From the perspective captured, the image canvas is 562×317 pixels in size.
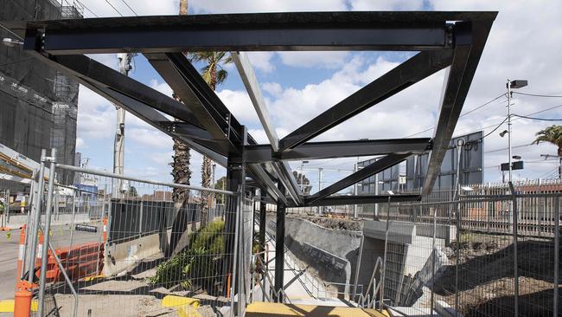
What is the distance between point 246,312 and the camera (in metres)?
7.14

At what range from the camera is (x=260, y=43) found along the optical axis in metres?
3.32

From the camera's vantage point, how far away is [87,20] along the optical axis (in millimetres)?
3439

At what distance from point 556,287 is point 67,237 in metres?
5.07

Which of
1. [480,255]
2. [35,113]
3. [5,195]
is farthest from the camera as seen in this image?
[35,113]

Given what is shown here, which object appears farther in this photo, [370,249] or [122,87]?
[370,249]

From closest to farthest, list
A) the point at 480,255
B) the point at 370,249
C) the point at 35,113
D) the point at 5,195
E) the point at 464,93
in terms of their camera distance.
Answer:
the point at 464,93, the point at 480,255, the point at 370,249, the point at 5,195, the point at 35,113

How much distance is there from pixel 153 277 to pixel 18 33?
2.87 metres

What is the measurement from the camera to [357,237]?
2405cm

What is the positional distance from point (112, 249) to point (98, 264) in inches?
10.2

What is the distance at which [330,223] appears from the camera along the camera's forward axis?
3134cm

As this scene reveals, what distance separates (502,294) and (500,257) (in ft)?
2.03

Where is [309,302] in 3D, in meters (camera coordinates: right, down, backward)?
(0.70, 3.57, -10.90)

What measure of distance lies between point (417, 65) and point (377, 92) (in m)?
0.63

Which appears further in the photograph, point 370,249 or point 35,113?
point 35,113

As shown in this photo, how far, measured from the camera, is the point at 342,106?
490 cm

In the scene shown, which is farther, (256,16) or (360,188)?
(360,188)

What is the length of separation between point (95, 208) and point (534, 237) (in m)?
5.30

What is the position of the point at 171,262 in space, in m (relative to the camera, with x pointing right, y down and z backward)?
(-1.33, 1.25, -5.33)

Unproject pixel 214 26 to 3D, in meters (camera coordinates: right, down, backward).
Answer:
(-0.51, -1.02, -3.41)

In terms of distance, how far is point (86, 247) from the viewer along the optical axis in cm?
437

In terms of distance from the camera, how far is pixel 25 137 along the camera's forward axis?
37.1 metres

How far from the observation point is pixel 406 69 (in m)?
3.98
